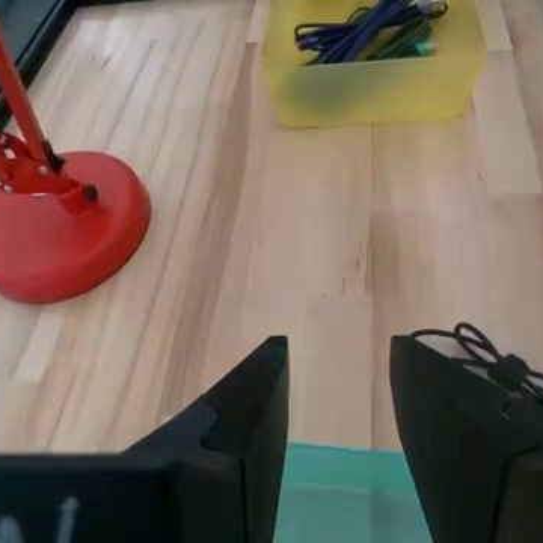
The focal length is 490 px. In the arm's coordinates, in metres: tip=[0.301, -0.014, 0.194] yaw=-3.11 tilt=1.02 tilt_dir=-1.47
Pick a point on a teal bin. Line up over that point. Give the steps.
Teal bin: pixel (349, 498)
Spot straight below the gripper: (362, 537)
Offset right in the picture ≈ -0.005 m
Offset up in the picture ≈ 0.020 m
Picture right, in the arm's axes = (cos(yaw), sin(yaw)) = (cos(-3.11), sin(-3.11)) = (-1.000, -0.032)
Picture up, in the arm's axes = (-sin(yaw), cos(yaw)) = (0.032, -1.000)
Move = offset right * picture right + offset up * picture up = -0.005 * (-1.000, -0.032) + 0.020 * (0.032, -1.000) = (0.006, -0.020) m
New position = tip + move = (0.301, -0.014) + (0.006, -0.020) = (0.307, -0.034) m
Length of the move = sqrt(0.006^2 + (-0.020)^2) = 0.021 m
Lined up already (within 0.02 m)? 0.021 >= 0.02, so no
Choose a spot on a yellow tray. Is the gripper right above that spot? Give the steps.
Yellow tray: pixel (406, 89)
Spot straight below the gripper: (362, 537)
Offset right in the picture ≈ 0.066 m
Offset up in the picture ≈ 0.325 m
Picture right, in the arm's axes = (cos(yaw), sin(yaw)) = (cos(-3.11), sin(-3.11)) = (-1.000, -0.032)
Picture up, in the arm's axes = (-sin(yaw), cos(yaw)) = (0.032, -1.000)
Move = offset right * picture right + offset up * picture up = 0.066 * (-1.000, -0.032) + 0.325 * (0.032, -1.000) = (-0.056, -0.327) m
New position = tip + move = (0.301, -0.014) + (-0.056, -0.327) = (0.245, -0.341) m
Length of the move = sqrt((-0.056)^2 + (-0.327)^2) = 0.332 m
Lined up (within 0.02 m)? 0.332 >= 0.02, so no
